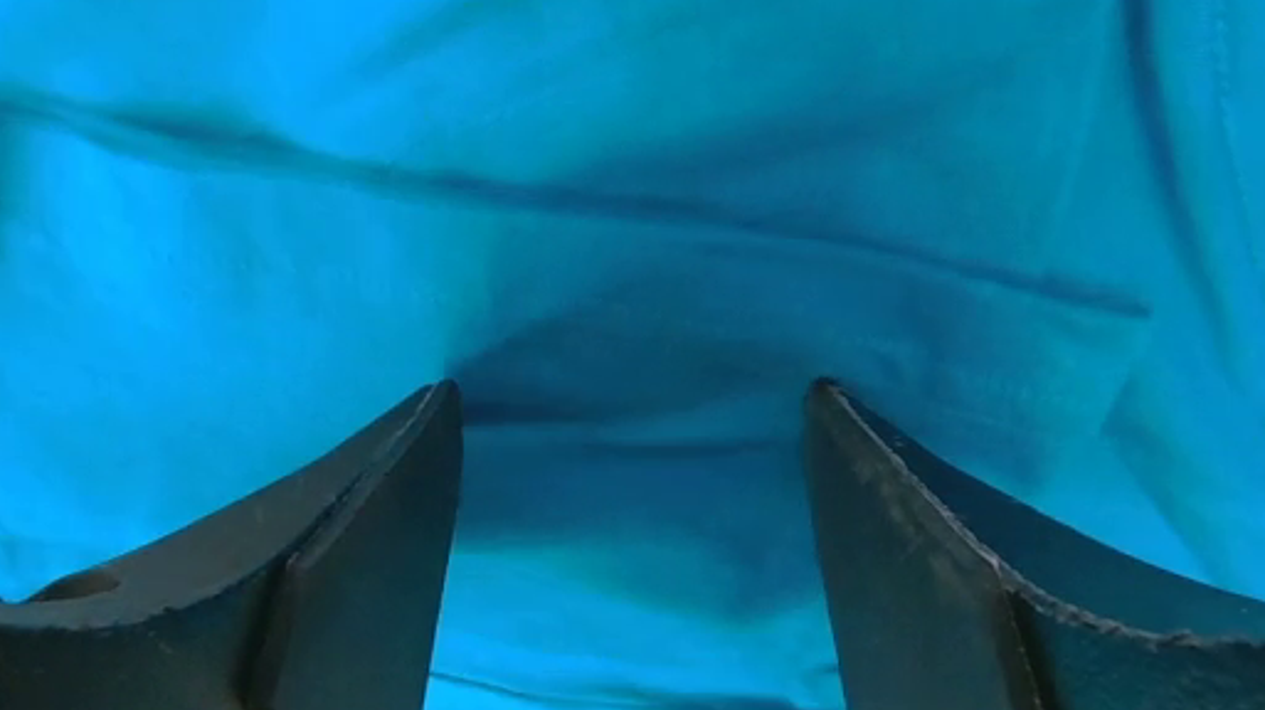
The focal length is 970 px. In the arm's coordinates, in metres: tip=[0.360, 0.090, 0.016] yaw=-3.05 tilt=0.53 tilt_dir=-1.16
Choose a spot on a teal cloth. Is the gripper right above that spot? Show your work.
Teal cloth: at (617, 57)
Where the gripper would land: (637, 398)
Gap right in the image: about -0.001 m
Gap up in the image: about 0.053 m
Image right, in the arm's axes = (cos(yaw), sin(yaw)) = (cos(-3.05), sin(-3.05)) = (-0.996, -0.091)
Image up, in the arm's axes = (-sin(yaw), cos(yaw)) = (0.091, -0.996)
Move = gap right * image right + gap up * image up = -0.001 * (-0.996, -0.091) + 0.053 * (0.091, -0.996) = (0.006, -0.053) m
New position = tip + move = (0.360, 0.090) + (0.006, -0.053) = (0.366, 0.037) m
Length of the move = sqrt(0.006^2 + (-0.053)^2) = 0.053 m
Lined up (within 0.02 m)? 0.053 >= 0.02, so no
